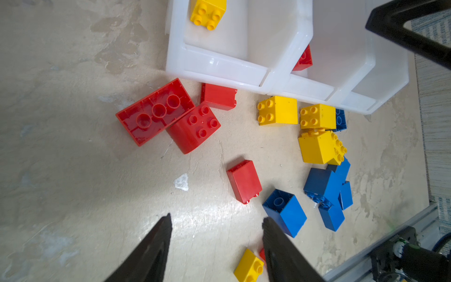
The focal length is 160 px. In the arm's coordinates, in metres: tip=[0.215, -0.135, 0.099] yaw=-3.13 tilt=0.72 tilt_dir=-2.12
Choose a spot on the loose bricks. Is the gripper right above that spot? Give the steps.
Loose bricks: at (244, 180)
Going straight down, the gripper lands at: (186, 196)
Error right in the image ≈ 0.064 m
Error up in the image ≈ 0.013 m
Image right, in the arm's axes = (cos(yaw), sin(yaw)) = (cos(-3.13), sin(-3.13)) = (-1.000, -0.012)
Image up, in the arm's axes = (-sin(yaw), cos(yaw)) = (0.012, -1.000)
Move = error right * image right + error up * image up = 0.064 * (-1.000, -0.012) + 0.013 * (0.012, -1.000) = (-0.064, -0.014) m
Goal = tip + move = (0.215, -0.135) + (-0.064, -0.014) = (0.151, -0.149) m
Length of the move = sqrt((-0.064)^2 + (-0.014)^2) = 0.066 m
Lined up (within 0.02 m)? 0.066 >= 0.02, so no
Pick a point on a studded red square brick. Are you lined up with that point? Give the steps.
Studded red square brick: at (193, 126)
Going straight down, the gripper lands at: (186, 196)
Error right in the image ≈ 0.001 m
Error up in the image ≈ 0.068 m
Image right, in the arm's axes = (cos(yaw), sin(yaw)) = (cos(-3.13), sin(-3.13)) = (-1.000, -0.012)
Image up, in the arm's axes = (-sin(yaw), cos(yaw)) = (0.012, -1.000)
Move = error right * image right + error up * image up = 0.001 * (-1.000, -0.012) + 0.068 * (0.012, -1.000) = (0.000, -0.068) m
Goal = tip + move = (0.215, -0.135) + (0.000, -0.068) = (0.215, -0.203) m
Length of the move = sqrt(0.000^2 + (-0.068)^2) = 0.068 m
Lined up (within 0.02 m)? 0.068 >= 0.02, so no
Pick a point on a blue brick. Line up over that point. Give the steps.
Blue brick: at (284, 211)
Going straight down, the gripper lands at: (186, 196)
Error right in the image ≈ 0.112 m
Error up in the image ≈ -0.022 m
Image right, in the arm's axes = (cos(yaw), sin(yaw)) = (cos(-3.13), sin(-3.13)) = (-1.000, -0.012)
Image up, in the arm's axes = (-sin(yaw), cos(yaw)) = (0.012, -1.000)
Move = error right * image right + error up * image up = 0.112 * (-1.000, -0.012) + (-0.022) * (0.012, -1.000) = (-0.112, 0.021) m
Goal = tip + move = (0.215, -0.135) + (-0.112, 0.021) = (0.103, -0.114) m
Length of the move = sqrt((-0.112)^2 + 0.021^2) = 0.114 m
Lined up already (within 0.02 m)? 0.114 >= 0.02, so no
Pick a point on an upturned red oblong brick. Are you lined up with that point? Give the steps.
Upturned red oblong brick: at (153, 112)
Going straight down, the gripper lands at: (186, 196)
Error right in the image ≈ -0.037 m
Error up in the image ≈ 0.077 m
Image right, in the arm's axes = (cos(yaw), sin(yaw)) = (cos(-3.13), sin(-3.13)) = (-1.000, -0.012)
Image up, in the arm's axes = (-sin(yaw), cos(yaw)) = (0.012, -1.000)
Move = error right * image right + error up * image up = -0.037 * (-1.000, -0.012) + 0.077 * (0.012, -1.000) = (0.038, -0.077) m
Goal = tip + move = (0.215, -0.135) + (0.038, -0.077) = (0.253, -0.212) m
Length of the move = sqrt(0.038^2 + (-0.077)^2) = 0.086 m
Lined up (within 0.02 m)? 0.086 >= 0.02, so no
